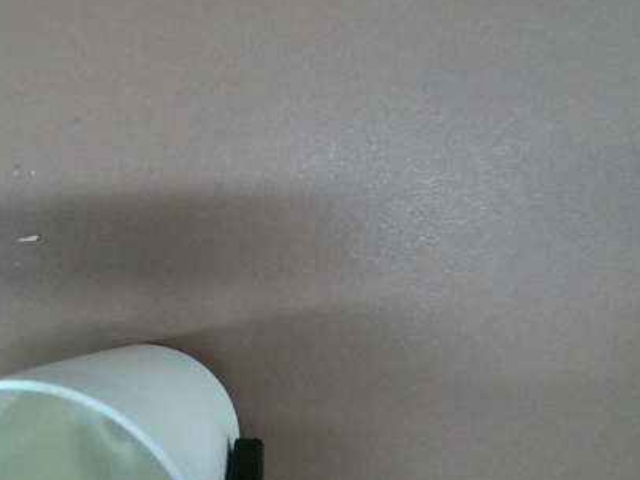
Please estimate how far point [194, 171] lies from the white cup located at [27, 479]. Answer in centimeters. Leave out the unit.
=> 10.4
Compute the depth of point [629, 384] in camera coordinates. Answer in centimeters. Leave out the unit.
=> 19.9
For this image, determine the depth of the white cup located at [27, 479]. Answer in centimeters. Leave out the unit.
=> 17.0
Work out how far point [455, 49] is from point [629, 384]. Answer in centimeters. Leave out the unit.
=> 11.8
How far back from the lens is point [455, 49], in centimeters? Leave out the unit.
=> 19.3
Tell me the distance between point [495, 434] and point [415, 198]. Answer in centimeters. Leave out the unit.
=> 7.8
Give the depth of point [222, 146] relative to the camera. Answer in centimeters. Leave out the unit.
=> 18.9
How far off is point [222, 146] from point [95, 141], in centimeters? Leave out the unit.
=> 4.0
